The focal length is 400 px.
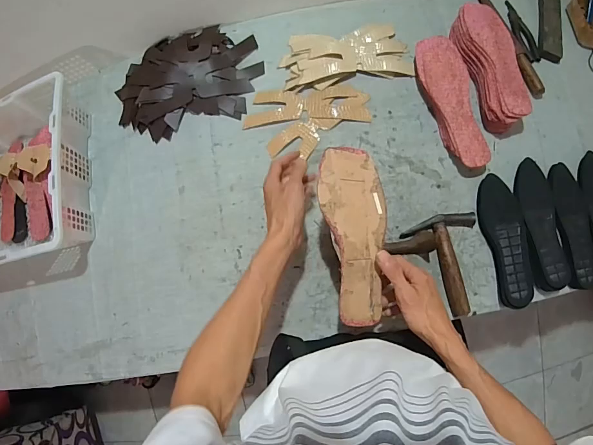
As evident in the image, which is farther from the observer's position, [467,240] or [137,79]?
[137,79]

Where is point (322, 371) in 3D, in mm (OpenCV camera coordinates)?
(28, 160, 407)

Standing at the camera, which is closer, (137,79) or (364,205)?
(364,205)

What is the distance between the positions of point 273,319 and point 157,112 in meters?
0.459

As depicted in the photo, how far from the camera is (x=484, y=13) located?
0.636 m

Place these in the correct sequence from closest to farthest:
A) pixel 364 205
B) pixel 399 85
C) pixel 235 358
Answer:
pixel 235 358
pixel 364 205
pixel 399 85

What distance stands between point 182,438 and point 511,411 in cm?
37.1

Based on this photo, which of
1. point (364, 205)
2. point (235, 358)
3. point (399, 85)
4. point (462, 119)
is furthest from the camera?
point (399, 85)

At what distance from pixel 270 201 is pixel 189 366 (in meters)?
0.247

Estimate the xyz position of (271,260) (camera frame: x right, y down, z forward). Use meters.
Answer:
(-0.032, 0.048, 0.500)

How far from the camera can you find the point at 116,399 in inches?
58.33

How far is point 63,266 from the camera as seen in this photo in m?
0.748

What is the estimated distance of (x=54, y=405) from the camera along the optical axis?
1142 mm

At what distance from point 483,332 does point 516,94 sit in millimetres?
966

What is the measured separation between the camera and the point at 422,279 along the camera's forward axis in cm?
49.4

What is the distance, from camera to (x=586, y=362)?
1232 millimetres

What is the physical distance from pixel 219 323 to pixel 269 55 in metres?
0.545

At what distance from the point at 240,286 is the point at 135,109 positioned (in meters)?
0.481

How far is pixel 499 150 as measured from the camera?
2.230 feet

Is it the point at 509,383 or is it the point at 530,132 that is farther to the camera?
the point at 509,383

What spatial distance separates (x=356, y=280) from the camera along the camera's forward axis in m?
0.521

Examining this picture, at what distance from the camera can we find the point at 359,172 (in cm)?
50.4

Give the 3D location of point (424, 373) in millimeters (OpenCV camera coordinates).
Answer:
(143, 167, 404)
